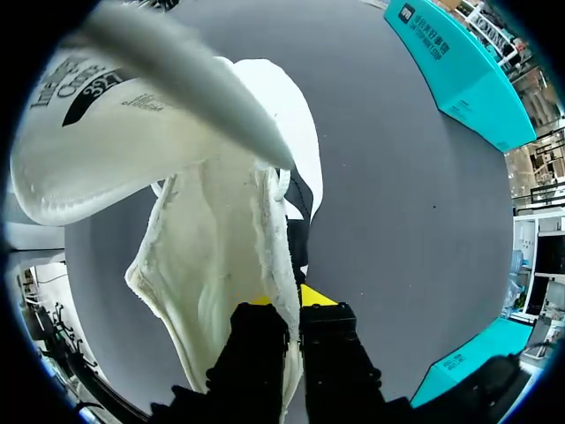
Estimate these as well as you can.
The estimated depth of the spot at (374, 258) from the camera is seventeen centimetres.
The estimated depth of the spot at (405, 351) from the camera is sixteen centimetres.
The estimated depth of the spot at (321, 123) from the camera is seventeen centimetres.
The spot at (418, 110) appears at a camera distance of nineteen centimetres.
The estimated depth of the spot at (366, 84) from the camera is eighteen centimetres.
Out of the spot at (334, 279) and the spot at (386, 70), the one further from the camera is the spot at (386, 70).
